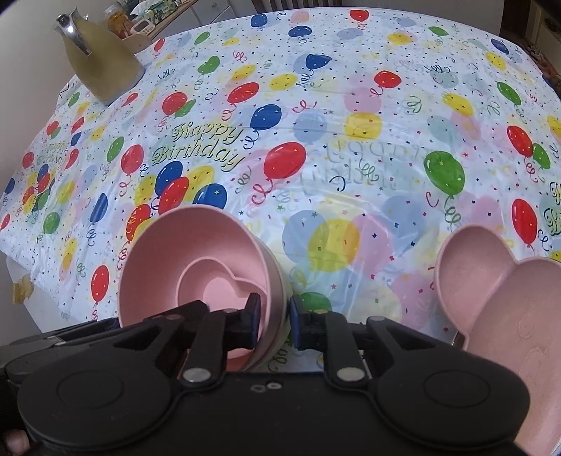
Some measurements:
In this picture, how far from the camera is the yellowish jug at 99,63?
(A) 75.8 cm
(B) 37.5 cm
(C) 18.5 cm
B
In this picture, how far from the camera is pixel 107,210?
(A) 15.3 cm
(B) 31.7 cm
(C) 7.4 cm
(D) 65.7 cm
B
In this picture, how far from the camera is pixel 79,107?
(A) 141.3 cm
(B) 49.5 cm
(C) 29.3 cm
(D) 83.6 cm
B
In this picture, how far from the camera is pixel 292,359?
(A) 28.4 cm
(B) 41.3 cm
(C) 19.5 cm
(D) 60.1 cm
C
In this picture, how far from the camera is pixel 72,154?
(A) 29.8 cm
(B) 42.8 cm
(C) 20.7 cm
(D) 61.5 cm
B
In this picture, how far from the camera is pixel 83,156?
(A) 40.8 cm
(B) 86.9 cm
A
